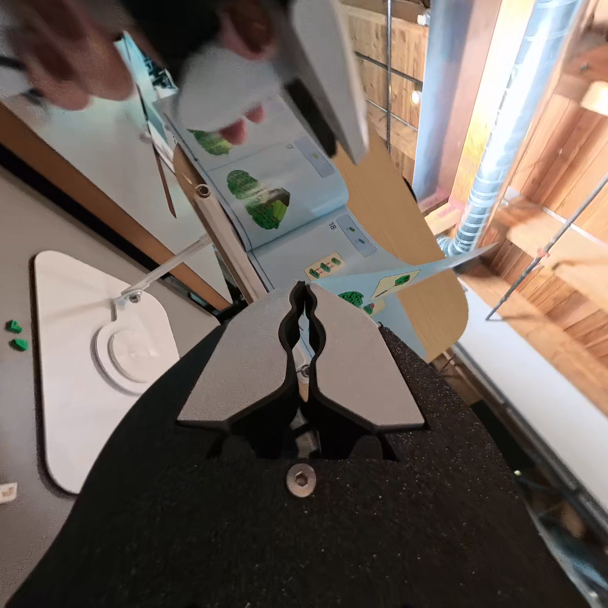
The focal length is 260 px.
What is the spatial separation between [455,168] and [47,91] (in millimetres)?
3296

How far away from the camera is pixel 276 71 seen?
84 millimetres

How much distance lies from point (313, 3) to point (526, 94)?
227.8cm

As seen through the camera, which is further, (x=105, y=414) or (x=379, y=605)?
(x=105, y=414)

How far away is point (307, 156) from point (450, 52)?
2317 mm

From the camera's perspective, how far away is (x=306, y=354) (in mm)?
248

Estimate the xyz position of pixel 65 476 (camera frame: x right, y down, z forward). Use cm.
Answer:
(-15.7, 11.3, 16.8)

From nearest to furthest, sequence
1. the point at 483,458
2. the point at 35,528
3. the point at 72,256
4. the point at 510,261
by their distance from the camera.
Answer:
the point at 483,458 < the point at 35,528 < the point at 72,256 < the point at 510,261

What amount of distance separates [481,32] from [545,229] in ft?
5.764

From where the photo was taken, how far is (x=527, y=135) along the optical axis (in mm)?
1716

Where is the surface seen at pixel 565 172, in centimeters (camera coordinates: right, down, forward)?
(230.4, -116.4, 225.1)

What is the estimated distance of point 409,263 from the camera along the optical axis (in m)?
0.302

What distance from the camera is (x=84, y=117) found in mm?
376

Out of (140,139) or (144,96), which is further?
(144,96)

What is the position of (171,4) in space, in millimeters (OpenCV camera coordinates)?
(-38, -85, 72)

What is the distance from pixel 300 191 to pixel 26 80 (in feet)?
0.622

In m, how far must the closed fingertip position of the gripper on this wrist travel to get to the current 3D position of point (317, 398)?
0.082

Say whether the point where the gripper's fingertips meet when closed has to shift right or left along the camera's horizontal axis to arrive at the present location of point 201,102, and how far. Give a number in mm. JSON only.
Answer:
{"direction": "left", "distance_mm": 35}

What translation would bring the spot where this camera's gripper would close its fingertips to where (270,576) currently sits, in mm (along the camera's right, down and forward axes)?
(-5, 51, -104)

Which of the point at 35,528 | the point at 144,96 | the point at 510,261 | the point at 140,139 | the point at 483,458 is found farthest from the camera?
the point at 510,261

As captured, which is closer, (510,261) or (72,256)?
(72,256)

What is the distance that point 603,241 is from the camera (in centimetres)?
225.6

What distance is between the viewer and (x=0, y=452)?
0.489 feet

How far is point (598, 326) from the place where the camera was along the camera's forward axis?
2692 millimetres

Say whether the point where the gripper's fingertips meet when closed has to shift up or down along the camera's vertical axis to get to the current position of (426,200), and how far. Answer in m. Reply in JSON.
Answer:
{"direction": "up", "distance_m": 1.202}

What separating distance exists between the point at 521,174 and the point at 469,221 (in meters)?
0.840

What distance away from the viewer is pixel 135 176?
441mm
